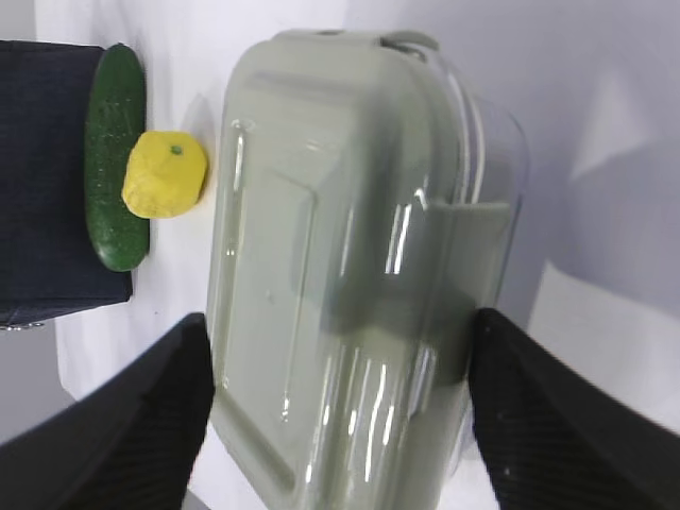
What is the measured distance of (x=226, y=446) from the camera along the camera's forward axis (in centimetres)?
17.8

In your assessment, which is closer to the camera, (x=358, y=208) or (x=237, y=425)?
(x=358, y=208)

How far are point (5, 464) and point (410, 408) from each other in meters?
0.08

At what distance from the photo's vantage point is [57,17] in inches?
25.90

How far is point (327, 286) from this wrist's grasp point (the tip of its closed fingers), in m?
0.01

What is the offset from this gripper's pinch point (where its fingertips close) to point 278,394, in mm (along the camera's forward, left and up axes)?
(28, 17, -20)

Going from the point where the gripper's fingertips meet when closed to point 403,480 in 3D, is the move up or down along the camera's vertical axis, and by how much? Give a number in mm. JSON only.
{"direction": "down", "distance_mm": 32}

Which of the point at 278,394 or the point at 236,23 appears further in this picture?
the point at 236,23

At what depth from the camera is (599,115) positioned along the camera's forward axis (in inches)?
5.18

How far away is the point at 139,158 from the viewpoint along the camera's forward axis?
0.30 metres

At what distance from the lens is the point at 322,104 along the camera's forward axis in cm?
12.1

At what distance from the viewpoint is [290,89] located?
133mm

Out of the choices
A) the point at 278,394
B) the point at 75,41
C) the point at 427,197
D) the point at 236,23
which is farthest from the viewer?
the point at 75,41

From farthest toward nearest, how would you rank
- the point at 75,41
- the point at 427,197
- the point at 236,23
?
the point at 75,41 > the point at 236,23 > the point at 427,197

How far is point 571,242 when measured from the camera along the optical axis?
13.9cm

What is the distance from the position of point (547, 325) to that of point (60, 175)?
397 mm

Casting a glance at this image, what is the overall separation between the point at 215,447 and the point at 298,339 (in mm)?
237

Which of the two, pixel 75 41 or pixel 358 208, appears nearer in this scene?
pixel 358 208

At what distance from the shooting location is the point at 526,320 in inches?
5.95

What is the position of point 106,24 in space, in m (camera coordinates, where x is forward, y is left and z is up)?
(0.479, 0.214, 0.192)

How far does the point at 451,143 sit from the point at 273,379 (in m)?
0.09

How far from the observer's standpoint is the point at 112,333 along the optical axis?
1.726 feet

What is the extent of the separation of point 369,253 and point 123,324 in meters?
0.44

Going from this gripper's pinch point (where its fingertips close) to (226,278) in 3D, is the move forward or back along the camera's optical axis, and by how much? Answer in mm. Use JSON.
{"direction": "forward", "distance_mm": 48}

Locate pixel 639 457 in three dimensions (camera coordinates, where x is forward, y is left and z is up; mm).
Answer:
(66, -37, -28)

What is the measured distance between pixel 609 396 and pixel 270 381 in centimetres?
9.6

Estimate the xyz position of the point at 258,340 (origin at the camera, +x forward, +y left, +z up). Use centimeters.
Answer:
(15.6, 2.5, -3.1)
